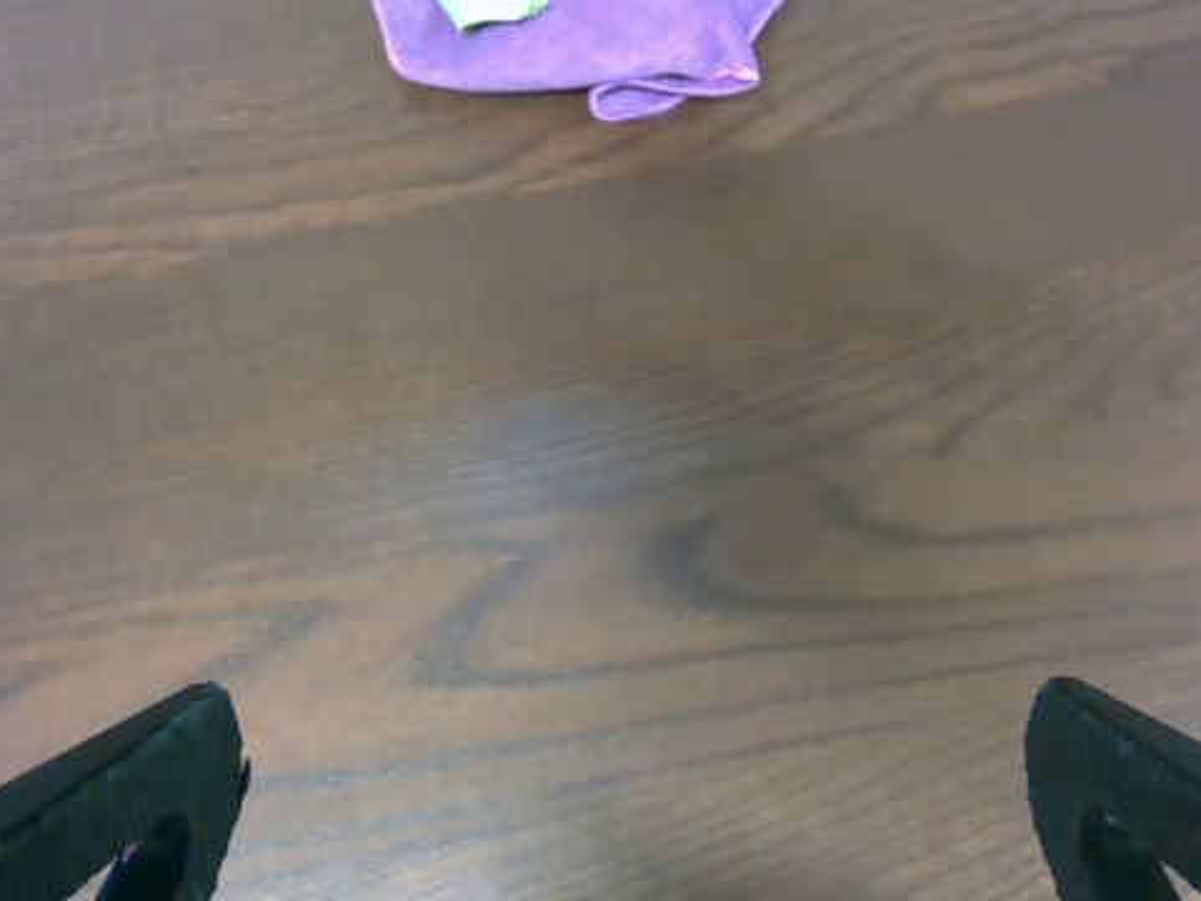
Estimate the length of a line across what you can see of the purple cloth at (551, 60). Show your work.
Physical size: about 18.3 cm
Edge pixels: (391, 60), (756, 60)
Apparent size = 756 - 391 = 365 px
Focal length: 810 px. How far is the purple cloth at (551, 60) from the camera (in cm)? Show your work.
Distance = focal length * physical size / apparent size = 810 * 18.3 / 365 = 40.6 cm
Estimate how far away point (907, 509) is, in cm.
33.6
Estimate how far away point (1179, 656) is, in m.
0.314
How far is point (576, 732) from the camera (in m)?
0.303
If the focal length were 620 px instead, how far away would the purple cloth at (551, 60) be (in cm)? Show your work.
Distance = focal length * physical size / apparent size = 620 * 18.3 / 365 = 31.1 cm
